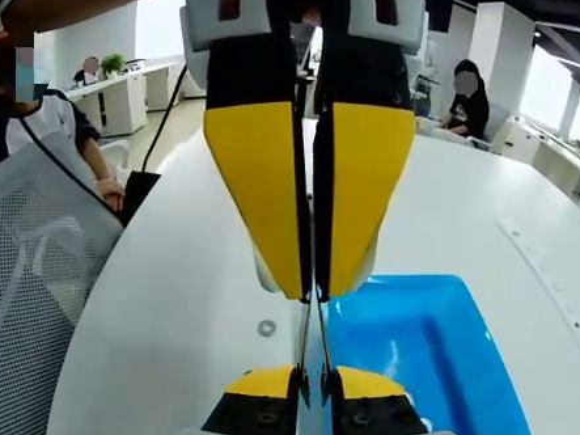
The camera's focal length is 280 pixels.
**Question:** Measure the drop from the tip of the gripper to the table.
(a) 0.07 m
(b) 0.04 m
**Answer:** a

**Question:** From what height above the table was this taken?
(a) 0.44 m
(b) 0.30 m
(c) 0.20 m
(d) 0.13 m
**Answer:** c

